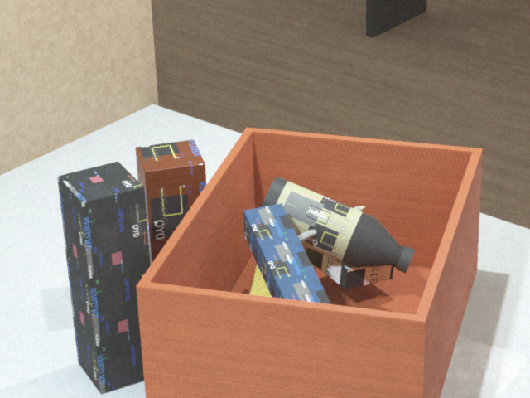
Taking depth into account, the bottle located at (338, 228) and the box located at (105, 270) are 1 foot apart.
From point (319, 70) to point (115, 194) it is 10 feet.
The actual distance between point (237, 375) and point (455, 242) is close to 1 foot.
